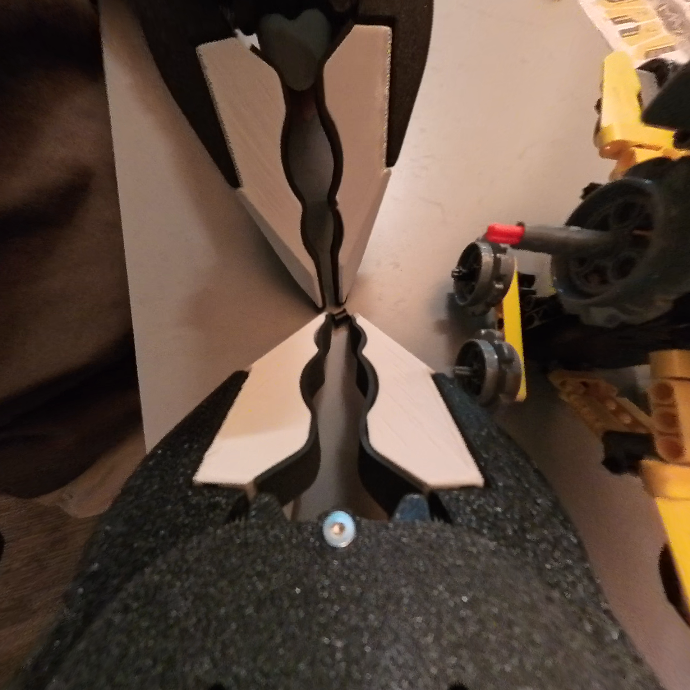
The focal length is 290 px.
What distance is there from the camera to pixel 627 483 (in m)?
0.146

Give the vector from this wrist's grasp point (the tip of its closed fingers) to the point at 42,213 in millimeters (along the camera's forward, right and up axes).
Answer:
(0, -160, 55)

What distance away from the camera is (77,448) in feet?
0.684

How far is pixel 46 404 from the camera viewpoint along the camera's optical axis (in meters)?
0.182

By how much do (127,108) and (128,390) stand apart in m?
0.182

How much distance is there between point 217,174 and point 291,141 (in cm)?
5.0

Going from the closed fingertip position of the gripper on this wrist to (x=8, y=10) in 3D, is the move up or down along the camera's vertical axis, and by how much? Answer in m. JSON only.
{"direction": "up", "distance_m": 0.150}

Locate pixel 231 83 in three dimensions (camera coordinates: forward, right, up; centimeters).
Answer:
(9.8, -3.8, 8.8)

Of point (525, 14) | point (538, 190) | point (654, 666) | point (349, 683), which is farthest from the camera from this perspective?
point (525, 14)

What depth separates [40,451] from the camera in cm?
19.6

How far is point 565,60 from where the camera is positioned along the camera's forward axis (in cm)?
21.0

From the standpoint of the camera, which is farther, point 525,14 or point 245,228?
point 525,14

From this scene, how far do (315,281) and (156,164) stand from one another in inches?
5.01

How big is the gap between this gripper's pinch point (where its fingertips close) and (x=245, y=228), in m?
0.078

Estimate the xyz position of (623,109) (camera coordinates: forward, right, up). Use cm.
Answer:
(10.5, 10.1, 8.5)

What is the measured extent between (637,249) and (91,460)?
1.099 feet

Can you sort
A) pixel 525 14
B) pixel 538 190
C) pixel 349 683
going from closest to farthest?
1. pixel 349 683
2. pixel 538 190
3. pixel 525 14

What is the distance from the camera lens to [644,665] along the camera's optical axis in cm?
4.1

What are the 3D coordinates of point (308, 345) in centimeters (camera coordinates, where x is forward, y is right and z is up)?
(10.9, -1.4, 0.0)

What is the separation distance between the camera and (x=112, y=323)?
17.9cm

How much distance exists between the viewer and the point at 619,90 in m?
0.108

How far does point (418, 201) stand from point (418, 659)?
0.192 metres

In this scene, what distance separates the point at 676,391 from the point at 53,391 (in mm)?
288

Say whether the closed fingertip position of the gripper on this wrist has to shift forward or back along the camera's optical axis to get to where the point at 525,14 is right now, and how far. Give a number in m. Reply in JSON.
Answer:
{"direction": "forward", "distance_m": 0.065}

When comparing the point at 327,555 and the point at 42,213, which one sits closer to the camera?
the point at 327,555

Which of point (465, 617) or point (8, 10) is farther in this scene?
point (8, 10)

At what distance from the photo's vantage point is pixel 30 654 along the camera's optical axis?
2.233 ft
